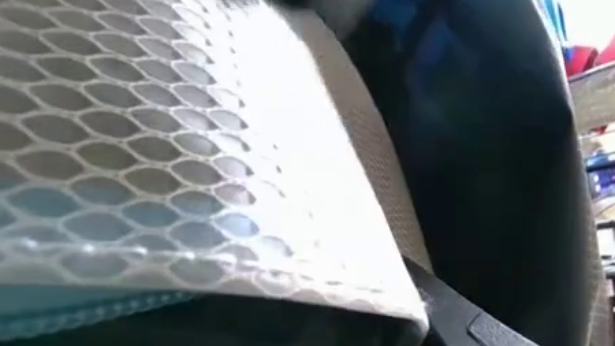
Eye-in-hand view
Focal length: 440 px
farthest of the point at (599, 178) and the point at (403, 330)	the point at (599, 178)
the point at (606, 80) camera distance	3.42 meters
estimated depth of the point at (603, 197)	3.45 meters
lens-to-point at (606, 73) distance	3.39 meters
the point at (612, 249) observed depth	3.21 meters
